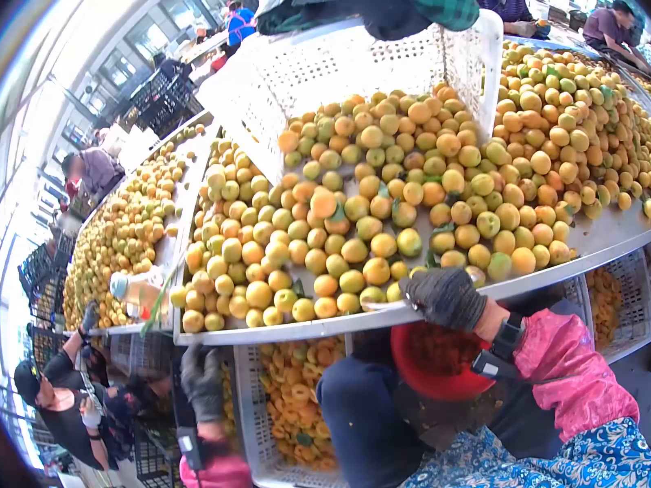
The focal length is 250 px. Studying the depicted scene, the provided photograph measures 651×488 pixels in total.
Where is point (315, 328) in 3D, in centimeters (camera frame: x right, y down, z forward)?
(-1.8, 14.2, 40.6)

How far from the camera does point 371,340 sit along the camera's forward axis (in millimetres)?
545

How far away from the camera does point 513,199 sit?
1.218 feet

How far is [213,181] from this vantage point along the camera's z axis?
0.597 meters

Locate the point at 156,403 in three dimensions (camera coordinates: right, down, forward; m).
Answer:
(-0.809, 0.698, 0.778)

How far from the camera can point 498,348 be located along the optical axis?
26.1 cm

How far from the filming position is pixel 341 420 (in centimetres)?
31.9

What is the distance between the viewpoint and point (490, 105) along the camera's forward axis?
36.8cm

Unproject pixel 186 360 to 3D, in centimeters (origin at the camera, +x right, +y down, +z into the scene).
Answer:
(-25.2, 19.8, 35.8)

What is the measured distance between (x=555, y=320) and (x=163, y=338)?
1.572 metres

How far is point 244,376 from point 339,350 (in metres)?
0.305

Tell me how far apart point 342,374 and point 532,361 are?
0.277m

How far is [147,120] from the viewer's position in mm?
1766

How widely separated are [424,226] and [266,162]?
1.251 ft

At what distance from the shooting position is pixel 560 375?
18.0cm

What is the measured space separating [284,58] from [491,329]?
720 mm

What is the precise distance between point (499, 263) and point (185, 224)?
78.7 centimetres

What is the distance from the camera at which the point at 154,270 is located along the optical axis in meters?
0.687
